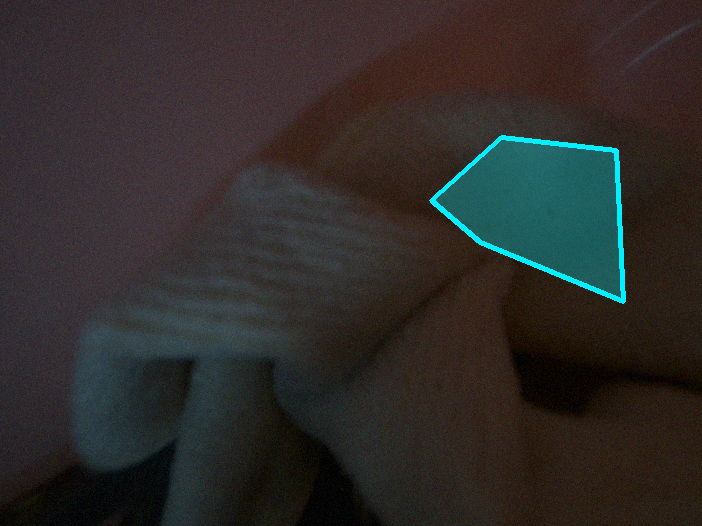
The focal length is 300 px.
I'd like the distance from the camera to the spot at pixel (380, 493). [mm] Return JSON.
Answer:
{"result_mm": 62}
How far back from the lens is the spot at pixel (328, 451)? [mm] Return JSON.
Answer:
{"result_mm": 85}
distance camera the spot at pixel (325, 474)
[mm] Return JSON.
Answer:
{"result_mm": 80}
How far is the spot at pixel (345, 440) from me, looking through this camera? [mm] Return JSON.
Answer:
{"result_mm": 68}
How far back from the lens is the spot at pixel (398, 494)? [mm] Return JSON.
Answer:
{"result_mm": 59}
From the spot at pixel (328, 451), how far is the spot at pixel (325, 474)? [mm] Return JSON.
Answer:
{"result_mm": 6}
